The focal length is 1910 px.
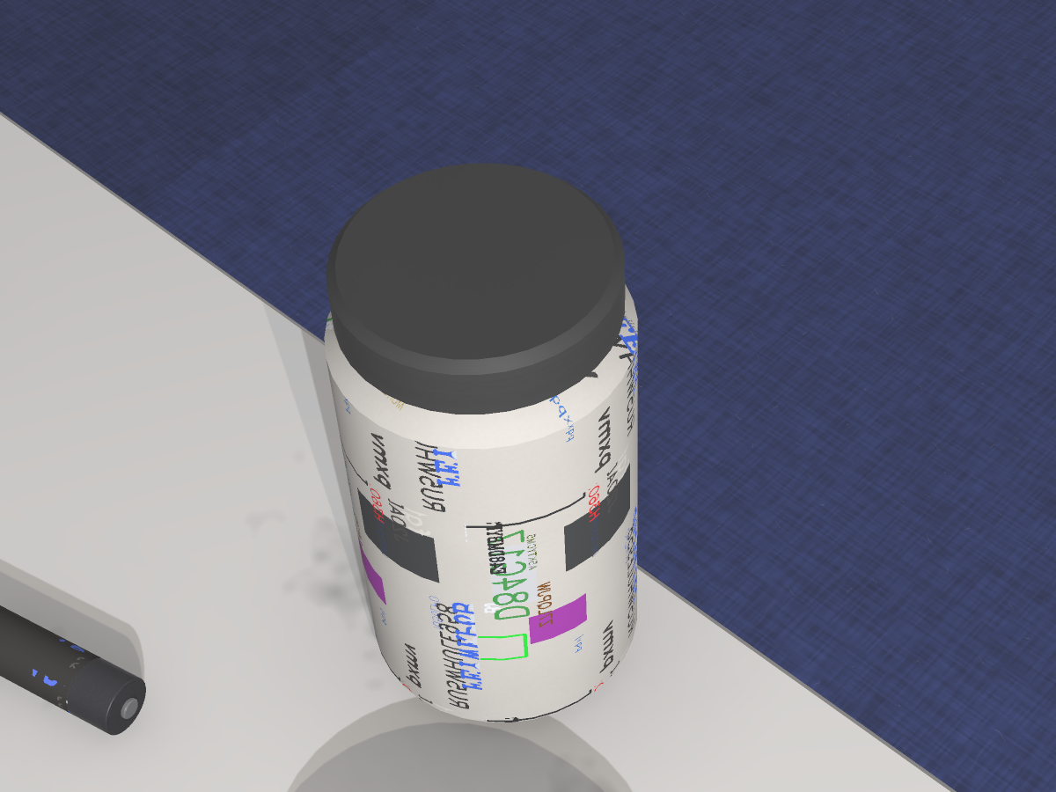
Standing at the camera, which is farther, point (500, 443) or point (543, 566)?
point (543, 566)

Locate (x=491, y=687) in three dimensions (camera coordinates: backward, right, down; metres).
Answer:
(-0.421, -0.008, 0.064)

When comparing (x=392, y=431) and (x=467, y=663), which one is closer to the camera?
(x=392, y=431)

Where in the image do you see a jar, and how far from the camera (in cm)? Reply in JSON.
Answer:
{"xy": [489, 435], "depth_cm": 35.9}

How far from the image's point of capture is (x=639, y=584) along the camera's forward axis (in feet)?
1.517

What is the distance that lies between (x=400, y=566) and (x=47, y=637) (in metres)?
0.098

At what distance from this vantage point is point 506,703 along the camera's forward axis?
425mm

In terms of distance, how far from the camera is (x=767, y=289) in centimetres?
175.1

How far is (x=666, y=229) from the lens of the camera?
5.936ft

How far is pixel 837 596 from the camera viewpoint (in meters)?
1.523

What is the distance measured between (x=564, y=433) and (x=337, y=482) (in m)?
0.137

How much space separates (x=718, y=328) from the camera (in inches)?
67.76

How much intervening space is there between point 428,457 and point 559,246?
0.155 ft

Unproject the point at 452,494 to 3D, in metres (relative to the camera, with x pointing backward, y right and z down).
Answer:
(-0.370, -0.015, 0.019)

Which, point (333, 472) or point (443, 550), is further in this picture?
point (333, 472)

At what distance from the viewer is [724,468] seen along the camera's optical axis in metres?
1.614

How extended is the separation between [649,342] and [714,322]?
0.207 ft

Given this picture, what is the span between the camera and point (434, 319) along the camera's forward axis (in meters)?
0.354
